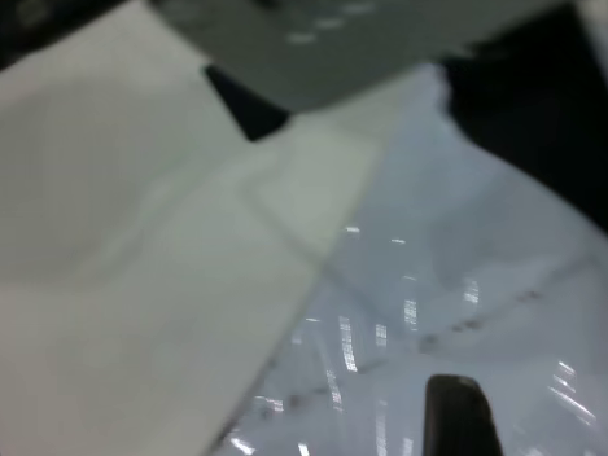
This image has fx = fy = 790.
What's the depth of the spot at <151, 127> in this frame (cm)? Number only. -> 40.9
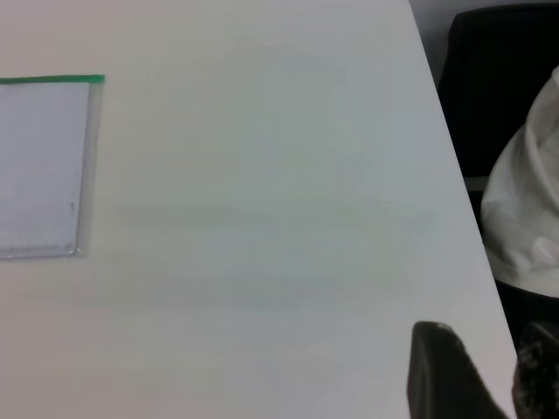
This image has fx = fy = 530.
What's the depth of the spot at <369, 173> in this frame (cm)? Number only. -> 58.0
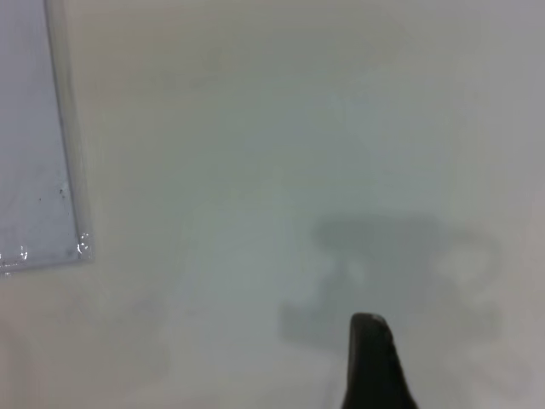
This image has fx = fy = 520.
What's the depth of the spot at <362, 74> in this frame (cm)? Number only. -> 40.7
